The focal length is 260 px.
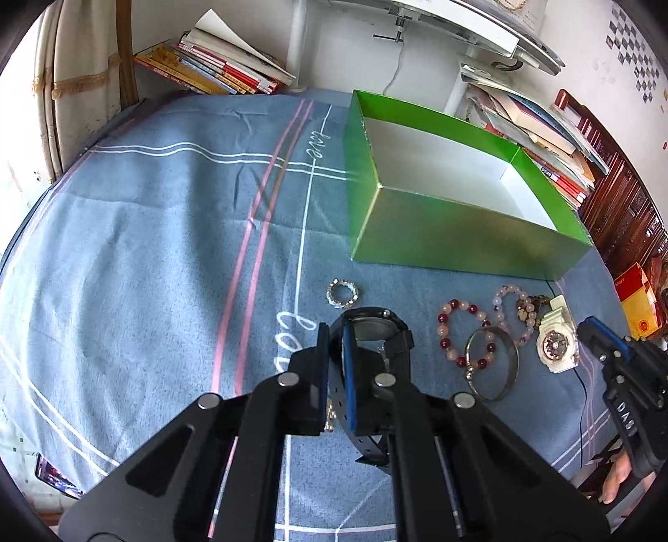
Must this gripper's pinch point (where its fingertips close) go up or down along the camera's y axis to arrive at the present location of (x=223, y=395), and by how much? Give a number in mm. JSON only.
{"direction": "down", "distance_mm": 42}

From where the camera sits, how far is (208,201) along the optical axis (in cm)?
20.9

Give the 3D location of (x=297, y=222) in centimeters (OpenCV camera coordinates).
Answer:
(-3.1, -3.5, 21.3)

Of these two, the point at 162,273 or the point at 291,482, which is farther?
the point at 162,273

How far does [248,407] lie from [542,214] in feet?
1.263

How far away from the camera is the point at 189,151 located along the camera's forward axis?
24.0 cm

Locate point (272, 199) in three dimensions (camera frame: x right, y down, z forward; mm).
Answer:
(-56, -60, 225)

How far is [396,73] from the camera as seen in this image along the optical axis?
45.0cm

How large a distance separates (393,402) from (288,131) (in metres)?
0.331

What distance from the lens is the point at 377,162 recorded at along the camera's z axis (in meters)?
0.286

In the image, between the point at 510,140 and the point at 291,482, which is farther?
the point at 510,140

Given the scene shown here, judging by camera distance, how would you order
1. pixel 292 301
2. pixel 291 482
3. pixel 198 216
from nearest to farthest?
pixel 291 482 < pixel 292 301 < pixel 198 216

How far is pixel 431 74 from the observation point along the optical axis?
0.437 metres

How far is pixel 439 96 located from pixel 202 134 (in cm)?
52.3

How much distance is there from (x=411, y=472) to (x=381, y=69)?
0.633 metres

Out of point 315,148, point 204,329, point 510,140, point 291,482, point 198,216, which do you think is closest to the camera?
point 291,482

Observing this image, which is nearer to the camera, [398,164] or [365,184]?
[365,184]

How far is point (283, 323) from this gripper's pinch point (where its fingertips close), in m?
0.044

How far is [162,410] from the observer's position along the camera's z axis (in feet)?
0.361

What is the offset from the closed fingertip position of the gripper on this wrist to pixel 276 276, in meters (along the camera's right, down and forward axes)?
(-0.040, -0.026, 0.049)

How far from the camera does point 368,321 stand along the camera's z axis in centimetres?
12.9

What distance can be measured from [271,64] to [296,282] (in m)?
0.407

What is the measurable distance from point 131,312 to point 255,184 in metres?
0.162

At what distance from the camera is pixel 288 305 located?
169 mm

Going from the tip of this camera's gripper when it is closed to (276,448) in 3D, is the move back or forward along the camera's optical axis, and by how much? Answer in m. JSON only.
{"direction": "back", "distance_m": 0.084}

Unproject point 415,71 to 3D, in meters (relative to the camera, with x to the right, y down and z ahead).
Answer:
(0.184, -0.437, 0.437)

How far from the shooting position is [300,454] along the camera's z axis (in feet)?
0.377
